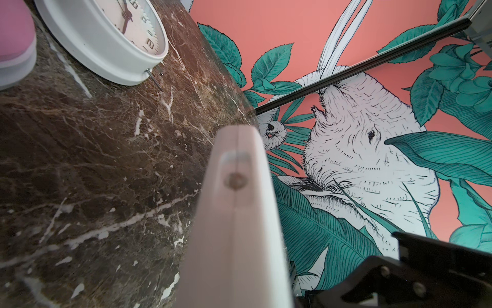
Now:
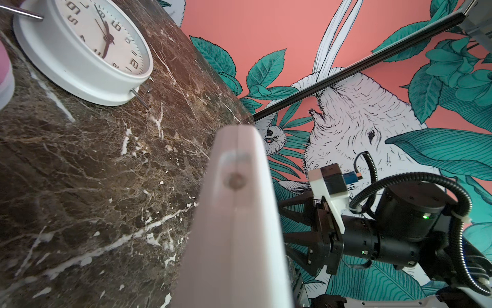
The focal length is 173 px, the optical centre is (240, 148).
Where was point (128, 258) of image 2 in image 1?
[141, 236]
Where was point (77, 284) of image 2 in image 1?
[95, 256]
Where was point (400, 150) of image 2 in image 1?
[398, 151]
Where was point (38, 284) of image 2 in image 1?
[60, 253]
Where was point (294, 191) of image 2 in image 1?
[292, 186]
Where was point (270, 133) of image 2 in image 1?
[272, 128]
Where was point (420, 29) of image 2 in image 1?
[426, 32]
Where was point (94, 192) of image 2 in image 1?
[110, 169]
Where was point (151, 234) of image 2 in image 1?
[162, 215]
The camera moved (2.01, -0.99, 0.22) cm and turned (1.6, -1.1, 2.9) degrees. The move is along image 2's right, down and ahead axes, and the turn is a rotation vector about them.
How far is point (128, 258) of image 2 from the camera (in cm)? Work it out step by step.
Same point in image 1: (141, 236)
Lens distortion: small, but non-square pixels can throw off triangulation
Depth ~ 17.9 cm
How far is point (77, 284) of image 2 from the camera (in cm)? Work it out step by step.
Same point in image 1: (95, 256)
Lens distortion: small, but non-square pixels can throw off triangulation
Depth ~ 14.0 cm
